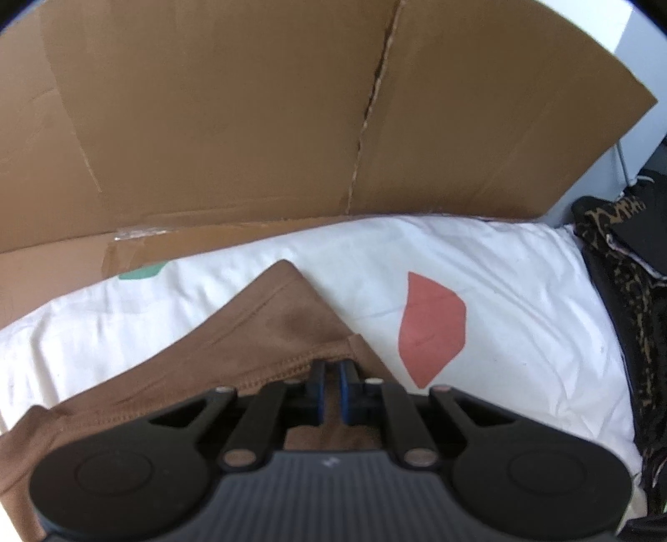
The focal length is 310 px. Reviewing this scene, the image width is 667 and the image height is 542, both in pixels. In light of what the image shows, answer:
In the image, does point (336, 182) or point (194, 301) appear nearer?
point (194, 301)

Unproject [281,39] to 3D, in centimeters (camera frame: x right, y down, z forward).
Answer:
(-2.6, -13.6, 12.3)

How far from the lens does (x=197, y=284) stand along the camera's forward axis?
19.0cm

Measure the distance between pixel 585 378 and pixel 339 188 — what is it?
254mm

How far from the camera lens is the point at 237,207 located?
0.750 feet

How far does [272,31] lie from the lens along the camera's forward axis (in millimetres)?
117

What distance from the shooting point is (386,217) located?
0.227m

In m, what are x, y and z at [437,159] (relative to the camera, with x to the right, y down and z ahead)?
(0.080, -0.098, 0.203)

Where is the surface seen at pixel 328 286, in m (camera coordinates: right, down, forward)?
(-0.001, -0.004, 0.199)

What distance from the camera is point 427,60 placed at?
0.430 feet

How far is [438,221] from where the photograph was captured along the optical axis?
8.94 inches

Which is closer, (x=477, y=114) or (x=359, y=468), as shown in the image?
(x=359, y=468)

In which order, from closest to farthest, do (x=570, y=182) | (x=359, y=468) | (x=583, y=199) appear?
(x=359, y=468) → (x=570, y=182) → (x=583, y=199)

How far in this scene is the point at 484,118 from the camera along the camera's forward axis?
16.4 centimetres

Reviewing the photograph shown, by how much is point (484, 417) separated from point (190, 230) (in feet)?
0.774

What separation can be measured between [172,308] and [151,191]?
3.91 inches

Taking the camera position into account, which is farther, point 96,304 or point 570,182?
point 570,182

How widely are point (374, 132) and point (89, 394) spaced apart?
242 millimetres

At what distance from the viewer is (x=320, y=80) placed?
148 mm

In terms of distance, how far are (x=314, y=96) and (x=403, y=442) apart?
18.1cm

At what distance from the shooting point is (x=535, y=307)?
0.200 m

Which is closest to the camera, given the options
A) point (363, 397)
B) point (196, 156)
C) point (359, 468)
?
point (359, 468)

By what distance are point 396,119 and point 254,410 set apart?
0.183 meters
